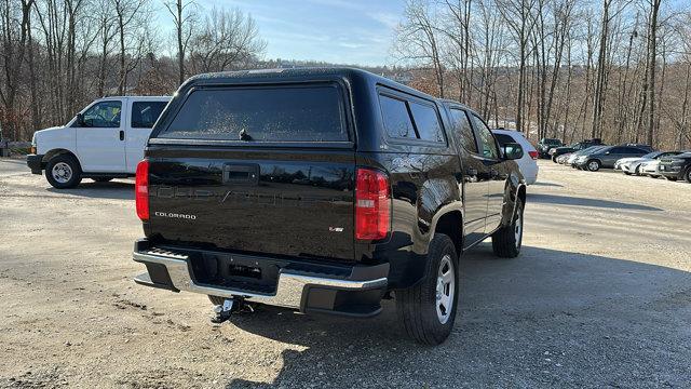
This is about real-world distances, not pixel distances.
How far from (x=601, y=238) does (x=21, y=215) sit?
1005 cm

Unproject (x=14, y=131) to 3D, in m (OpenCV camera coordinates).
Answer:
(-22.52, -4.30, 36.81)

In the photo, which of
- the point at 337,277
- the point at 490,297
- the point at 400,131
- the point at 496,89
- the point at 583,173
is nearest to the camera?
the point at 337,277

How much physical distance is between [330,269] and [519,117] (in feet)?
173

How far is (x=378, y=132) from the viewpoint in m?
3.43

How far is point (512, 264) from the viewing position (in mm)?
6906

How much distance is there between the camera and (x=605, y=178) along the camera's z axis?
2395 cm

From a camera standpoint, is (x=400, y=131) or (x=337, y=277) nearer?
(x=337, y=277)

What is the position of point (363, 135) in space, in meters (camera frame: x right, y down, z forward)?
(0.11, -0.37, 3.36)

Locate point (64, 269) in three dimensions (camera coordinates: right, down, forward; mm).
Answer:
(-3159, 843, 6074)

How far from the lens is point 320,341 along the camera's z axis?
4.17m

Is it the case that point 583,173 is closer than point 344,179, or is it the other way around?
point 344,179

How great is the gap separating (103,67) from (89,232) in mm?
44797

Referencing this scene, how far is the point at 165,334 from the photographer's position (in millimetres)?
4270

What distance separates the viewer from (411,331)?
3914 mm

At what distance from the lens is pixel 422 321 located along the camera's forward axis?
386cm

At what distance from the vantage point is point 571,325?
463 cm

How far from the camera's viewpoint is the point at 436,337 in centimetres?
401

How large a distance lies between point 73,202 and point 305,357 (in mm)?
9152

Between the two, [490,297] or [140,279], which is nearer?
[140,279]

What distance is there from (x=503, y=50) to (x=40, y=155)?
50.1 meters

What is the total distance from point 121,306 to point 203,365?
1.59m

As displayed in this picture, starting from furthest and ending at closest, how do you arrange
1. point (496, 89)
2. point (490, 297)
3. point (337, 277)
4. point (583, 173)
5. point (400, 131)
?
point (496, 89) → point (583, 173) → point (490, 297) → point (400, 131) → point (337, 277)
